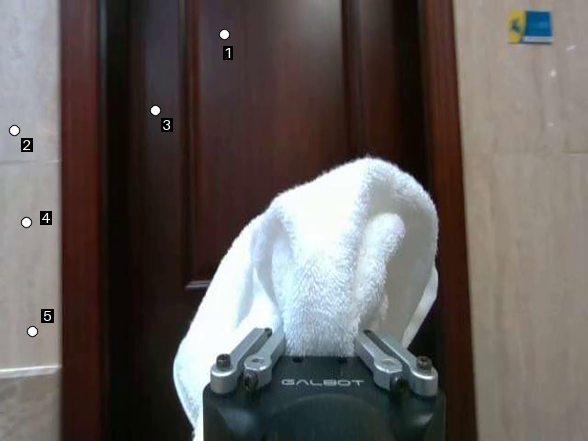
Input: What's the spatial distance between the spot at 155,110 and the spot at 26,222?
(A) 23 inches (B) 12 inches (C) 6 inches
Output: (B)
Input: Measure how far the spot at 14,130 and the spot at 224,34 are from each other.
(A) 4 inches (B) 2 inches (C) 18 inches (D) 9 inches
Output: (C)
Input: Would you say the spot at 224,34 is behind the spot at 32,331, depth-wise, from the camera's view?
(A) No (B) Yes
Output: (B)
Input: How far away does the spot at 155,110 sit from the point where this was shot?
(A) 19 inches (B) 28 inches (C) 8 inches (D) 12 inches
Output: (B)
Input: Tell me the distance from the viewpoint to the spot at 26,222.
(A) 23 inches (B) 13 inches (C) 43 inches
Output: (A)
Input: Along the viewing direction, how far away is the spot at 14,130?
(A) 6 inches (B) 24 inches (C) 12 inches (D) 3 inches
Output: (B)
